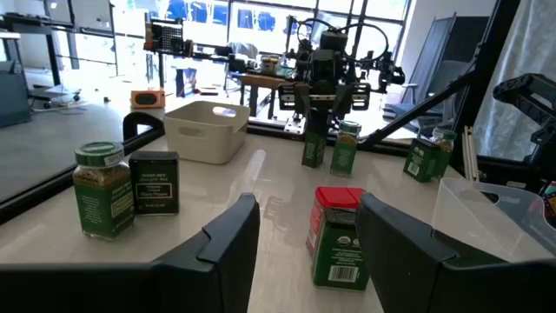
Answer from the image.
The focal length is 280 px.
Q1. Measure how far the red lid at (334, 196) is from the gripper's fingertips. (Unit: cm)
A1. around 22.1 centimeters

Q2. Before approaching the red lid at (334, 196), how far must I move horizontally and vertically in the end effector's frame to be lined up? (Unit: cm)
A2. 5.1 centimeters to the right / 9.5 centimeters down

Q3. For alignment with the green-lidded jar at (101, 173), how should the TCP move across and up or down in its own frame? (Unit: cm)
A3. 22.5 centimeters to the left / 7.3 centimeters down

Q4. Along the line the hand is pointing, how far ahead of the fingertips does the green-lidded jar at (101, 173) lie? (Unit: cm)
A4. around 20.9 centimeters

